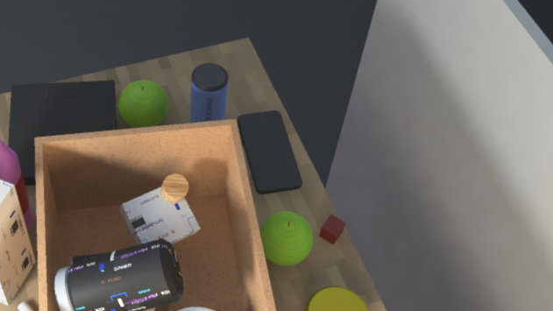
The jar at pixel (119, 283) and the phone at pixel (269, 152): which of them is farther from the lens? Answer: the phone
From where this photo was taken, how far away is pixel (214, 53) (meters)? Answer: 1.365 metres
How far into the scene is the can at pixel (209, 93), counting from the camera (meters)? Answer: 1.152 metres
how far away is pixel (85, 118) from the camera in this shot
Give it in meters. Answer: 1.233 metres
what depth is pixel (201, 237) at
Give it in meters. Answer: 1.157 metres
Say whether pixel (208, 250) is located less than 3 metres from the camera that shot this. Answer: yes
